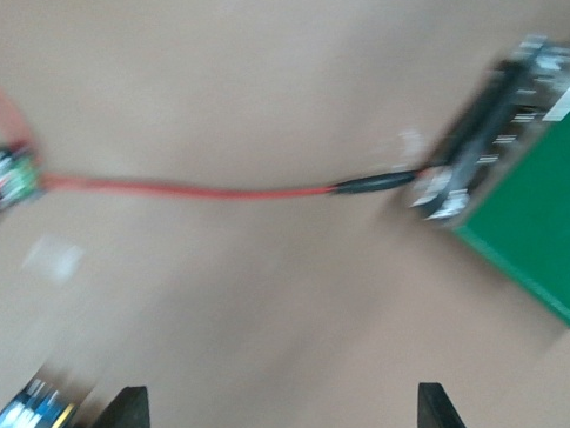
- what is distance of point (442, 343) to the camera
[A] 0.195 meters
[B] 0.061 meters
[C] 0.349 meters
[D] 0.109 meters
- C
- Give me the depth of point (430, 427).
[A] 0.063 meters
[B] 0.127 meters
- B
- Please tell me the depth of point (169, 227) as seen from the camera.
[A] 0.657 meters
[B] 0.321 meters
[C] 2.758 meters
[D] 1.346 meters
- B
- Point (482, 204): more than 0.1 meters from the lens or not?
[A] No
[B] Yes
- B
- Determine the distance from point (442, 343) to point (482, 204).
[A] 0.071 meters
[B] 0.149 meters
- B
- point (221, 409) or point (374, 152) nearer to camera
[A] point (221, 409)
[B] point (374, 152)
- B
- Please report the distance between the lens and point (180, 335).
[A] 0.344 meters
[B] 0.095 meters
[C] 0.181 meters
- A
